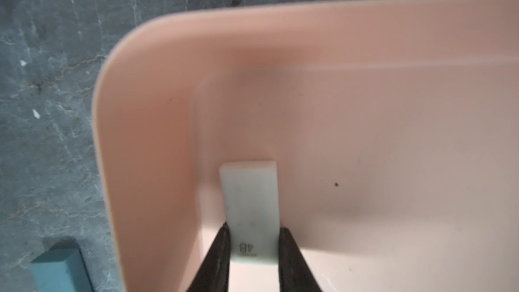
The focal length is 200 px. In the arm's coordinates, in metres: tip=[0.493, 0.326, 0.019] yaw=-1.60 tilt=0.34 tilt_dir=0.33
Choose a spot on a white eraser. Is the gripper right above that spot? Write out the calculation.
White eraser: pixel (250, 207)
Where the gripper would land: (258, 236)
Error right in the picture ≈ -0.003 m
Error up in the picture ≈ 0.019 m
Picture right, in the arm's axes = (cos(yaw), sin(yaw)) = (cos(-1.60), sin(-1.60)) = (-0.029, -1.000)
Picture up, in the arm's axes = (-sin(yaw), cos(yaw)) = (1.000, -0.029)
Move = error right × picture right + error up × picture up = -0.003 × (-0.029, -1.000) + 0.019 × (1.000, -0.029) = (0.019, 0.002) m
New position = tip + move = (0.493, 0.326) + (0.019, 0.002) = (0.512, 0.328) m
Distance to move = √(0.019² + 0.002²) = 0.019 m
Lined up (within 0.02 m)? 0.019 < 0.02, so yes
